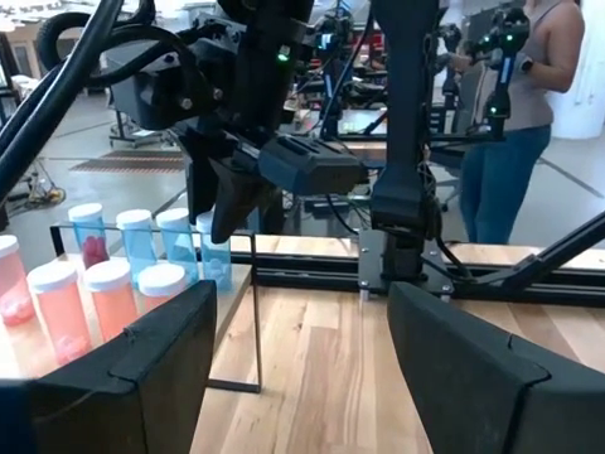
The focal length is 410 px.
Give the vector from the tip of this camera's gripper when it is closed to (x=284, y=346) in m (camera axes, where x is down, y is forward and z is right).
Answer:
(0.122, 0.376, -0.025)

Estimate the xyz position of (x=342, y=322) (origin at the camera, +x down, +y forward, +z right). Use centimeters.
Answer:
(12.3, 53.2, 5.0)

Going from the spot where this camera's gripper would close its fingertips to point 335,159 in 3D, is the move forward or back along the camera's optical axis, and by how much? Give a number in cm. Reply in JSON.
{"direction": "forward", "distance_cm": 13.0}

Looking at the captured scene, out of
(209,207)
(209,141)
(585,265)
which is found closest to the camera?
(209,141)

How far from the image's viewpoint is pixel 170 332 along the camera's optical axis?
72mm

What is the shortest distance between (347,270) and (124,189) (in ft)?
11.672

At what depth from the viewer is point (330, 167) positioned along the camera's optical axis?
23.7 cm

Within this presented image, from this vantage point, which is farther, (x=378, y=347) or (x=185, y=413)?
(x=378, y=347)

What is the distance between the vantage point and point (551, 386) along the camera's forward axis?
6.0 cm

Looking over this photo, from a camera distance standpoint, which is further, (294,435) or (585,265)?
(585,265)

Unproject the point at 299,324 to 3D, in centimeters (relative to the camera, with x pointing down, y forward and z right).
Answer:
(12.6, 52.6, -0.5)

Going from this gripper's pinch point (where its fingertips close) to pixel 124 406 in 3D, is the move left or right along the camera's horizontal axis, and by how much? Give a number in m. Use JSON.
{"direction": "left", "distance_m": 0.024}

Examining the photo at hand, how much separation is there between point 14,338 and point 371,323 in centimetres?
39.1

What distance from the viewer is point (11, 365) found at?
0.796ft

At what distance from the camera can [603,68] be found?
4.512 m

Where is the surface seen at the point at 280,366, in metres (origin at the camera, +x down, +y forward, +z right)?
(0.156, 0.456, -0.025)

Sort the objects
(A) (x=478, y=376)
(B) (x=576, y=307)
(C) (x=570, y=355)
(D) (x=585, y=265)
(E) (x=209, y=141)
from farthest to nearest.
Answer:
(D) (x=585, y=265), (B) (x=576, y=307), (C) (x=570, y=355), (E) (x=209, y=141), (A) (x=478, y=376)

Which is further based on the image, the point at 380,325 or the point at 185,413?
the point at 380,325

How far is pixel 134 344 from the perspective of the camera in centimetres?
6.7

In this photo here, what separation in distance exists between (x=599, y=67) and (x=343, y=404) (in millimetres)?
5458

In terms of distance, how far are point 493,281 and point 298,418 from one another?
0.333 metres

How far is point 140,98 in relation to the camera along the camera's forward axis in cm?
20.3

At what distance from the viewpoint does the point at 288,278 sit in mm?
610

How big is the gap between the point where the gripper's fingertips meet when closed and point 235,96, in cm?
15.9

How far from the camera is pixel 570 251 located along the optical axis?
528mm

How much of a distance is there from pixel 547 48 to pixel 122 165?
4.251m

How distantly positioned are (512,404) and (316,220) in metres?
2.606
